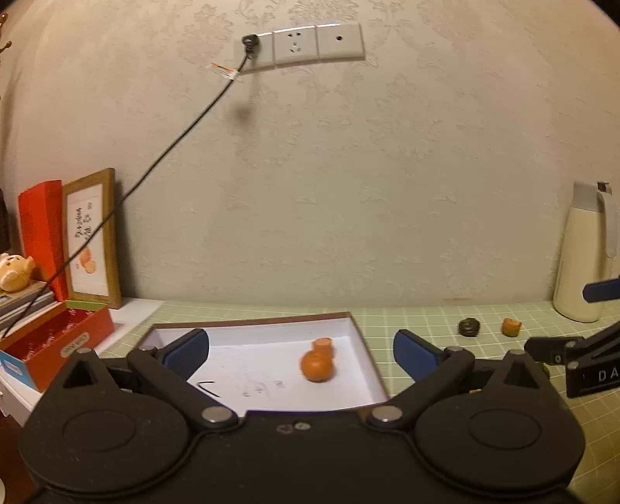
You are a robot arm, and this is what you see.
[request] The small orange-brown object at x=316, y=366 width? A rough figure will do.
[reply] ~4 cm
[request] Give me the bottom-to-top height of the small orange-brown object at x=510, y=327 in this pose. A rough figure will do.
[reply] ~2 cm
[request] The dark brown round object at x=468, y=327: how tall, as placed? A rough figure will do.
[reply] ~2 cm
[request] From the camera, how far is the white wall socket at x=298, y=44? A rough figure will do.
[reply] ~45 cm
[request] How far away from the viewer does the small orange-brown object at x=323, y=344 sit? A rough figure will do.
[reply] ~39 cm
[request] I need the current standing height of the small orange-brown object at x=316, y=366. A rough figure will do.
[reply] ~4 cm
